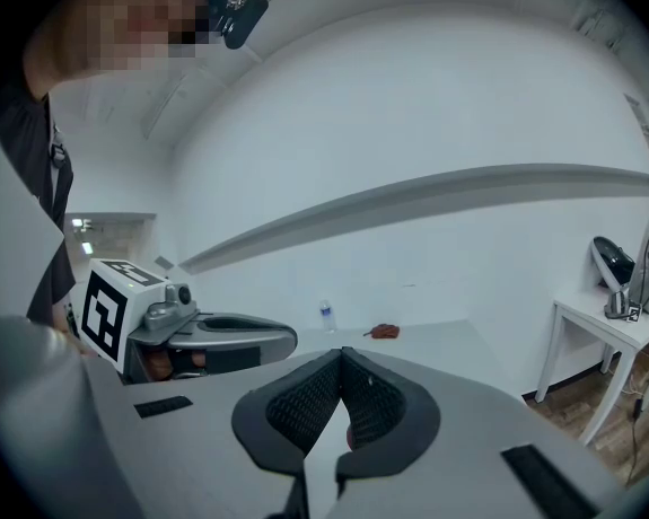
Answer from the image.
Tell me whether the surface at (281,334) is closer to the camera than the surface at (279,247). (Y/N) Y
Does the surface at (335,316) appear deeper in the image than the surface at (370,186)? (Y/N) Y
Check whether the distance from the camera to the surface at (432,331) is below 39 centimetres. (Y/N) N
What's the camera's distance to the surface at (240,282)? around 122.5 centimetres
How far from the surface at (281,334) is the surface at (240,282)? around 125.3 centimetres
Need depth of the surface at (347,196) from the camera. around 70.4 centimetres
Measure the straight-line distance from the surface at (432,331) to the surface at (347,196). around 72.2 centimetres
